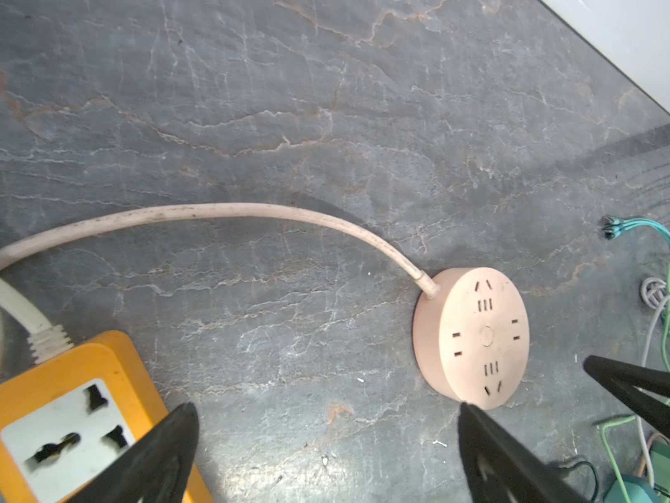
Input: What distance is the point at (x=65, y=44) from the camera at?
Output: That's 14 cm.
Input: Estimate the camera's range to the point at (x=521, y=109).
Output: About 31 cm.
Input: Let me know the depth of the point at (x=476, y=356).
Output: Depth: 21 cm.
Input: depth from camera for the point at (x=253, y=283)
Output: The depth is 18 cm.
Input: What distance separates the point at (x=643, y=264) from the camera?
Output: I'd estimate 40 cm.
